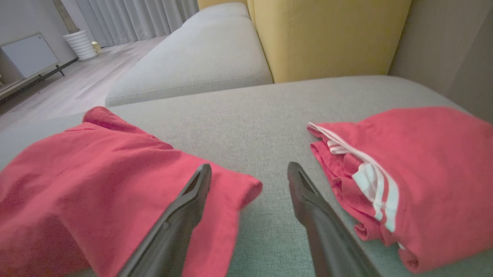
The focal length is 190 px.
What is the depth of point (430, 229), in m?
0.128
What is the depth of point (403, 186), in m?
0.144
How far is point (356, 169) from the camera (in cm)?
17.9
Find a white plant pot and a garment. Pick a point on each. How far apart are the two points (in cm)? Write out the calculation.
White plant pot: at (77, 39), depth ~ 259.3 cm
Garment: at (406, 160), depth ~ 17.7 cm
Difference in the image plane ~ 307.0 cm
Depth difference = 259.3 - 17.7 = 241.6 cm
Total distance = sqrt(difference in the image plane**2 + depth difference**2) = sqrt(307.0**2 + 241.6**2) = 390.7 cm
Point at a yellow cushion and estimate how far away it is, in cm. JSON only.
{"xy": [329, 37], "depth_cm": 44.3}
